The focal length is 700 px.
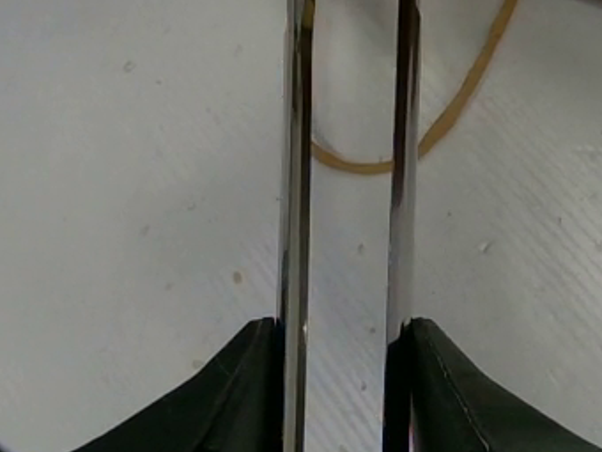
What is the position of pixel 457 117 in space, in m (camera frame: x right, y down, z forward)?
(0.057, -0.039, 0.249)

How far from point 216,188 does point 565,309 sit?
0.445 ft

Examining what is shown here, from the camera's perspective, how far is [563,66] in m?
0.24

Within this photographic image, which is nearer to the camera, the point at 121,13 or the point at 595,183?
the point at 595,183

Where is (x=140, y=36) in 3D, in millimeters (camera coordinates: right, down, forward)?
(-65, -77, 288)

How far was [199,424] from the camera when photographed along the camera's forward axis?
0.09m

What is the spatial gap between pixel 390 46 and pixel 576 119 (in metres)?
0.07

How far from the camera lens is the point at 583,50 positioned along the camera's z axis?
0.24 metres

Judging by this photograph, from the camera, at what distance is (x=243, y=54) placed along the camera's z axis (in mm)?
274

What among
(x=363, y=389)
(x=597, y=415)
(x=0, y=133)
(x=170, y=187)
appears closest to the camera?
(x=597, y=415)

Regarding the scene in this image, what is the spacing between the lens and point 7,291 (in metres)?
0.29

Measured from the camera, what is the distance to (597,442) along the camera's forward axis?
0.23m

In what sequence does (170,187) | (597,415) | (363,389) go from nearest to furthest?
(597,415)
(363,389)
(170,187)

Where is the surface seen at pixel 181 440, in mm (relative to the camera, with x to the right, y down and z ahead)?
(-14, 25, 82)

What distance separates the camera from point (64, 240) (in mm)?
289

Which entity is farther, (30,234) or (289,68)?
(30,234)

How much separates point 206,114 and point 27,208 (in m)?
0.09

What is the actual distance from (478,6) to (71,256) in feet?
0.61

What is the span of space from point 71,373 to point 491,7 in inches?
8.41

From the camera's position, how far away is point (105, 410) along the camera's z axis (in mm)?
277

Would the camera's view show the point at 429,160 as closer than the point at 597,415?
No

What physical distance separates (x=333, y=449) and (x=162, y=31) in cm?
17.6

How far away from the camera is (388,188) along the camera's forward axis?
25.3 cm
